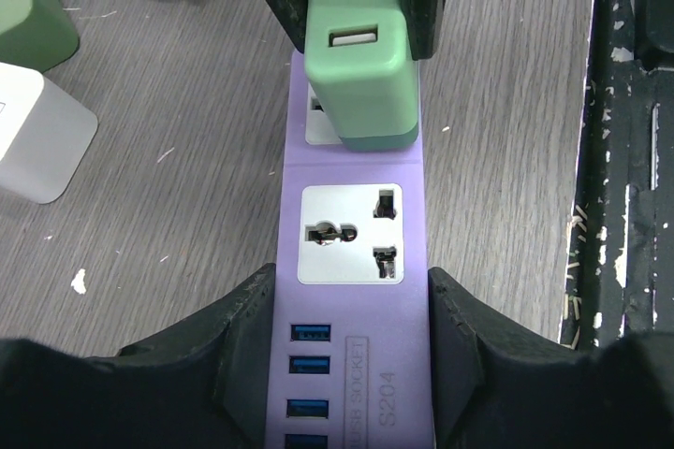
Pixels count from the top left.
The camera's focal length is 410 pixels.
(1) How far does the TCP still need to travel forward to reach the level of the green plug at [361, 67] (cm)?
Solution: Moving straight along its axis, the tool tip reaches the level of the green plug at [361, 67] after 1.0 centimetres.
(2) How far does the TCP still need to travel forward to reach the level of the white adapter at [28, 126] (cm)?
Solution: Moving straight along its axis, the tool tip reaches the level of the white adapter at [28, 126] after 5.0 centimetres.
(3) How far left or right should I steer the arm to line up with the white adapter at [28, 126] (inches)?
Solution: The left/right gap between the gripper fingers and the white adapter at [28, 126] measures 5.0 inches left.
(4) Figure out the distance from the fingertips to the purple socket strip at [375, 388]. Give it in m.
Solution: The straight-line distance between the gripper tips and the purple socket strip at [375, 388] is 0.045 metres.
